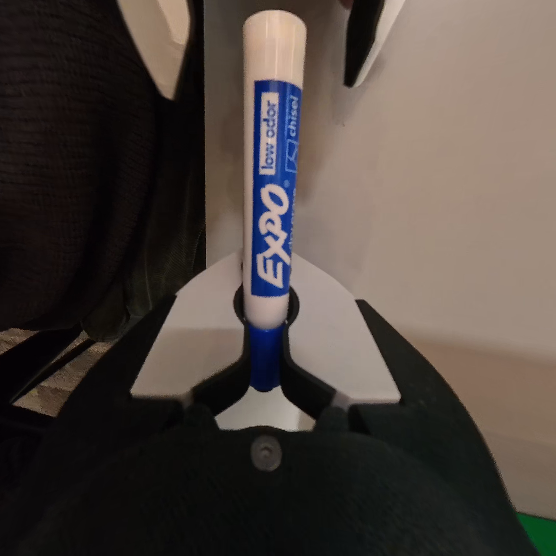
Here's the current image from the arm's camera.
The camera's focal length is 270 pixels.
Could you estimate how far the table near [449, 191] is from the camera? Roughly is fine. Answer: about 0.16 metres
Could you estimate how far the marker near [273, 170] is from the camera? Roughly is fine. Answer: about 0.08 metres
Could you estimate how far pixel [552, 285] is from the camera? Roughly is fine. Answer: about 0.17 metres
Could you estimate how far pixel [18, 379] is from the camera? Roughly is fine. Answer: about 0.29 metres
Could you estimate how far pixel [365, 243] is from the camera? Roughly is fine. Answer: about 0.18 metres
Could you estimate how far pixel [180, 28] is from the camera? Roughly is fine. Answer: about 0.07 metres
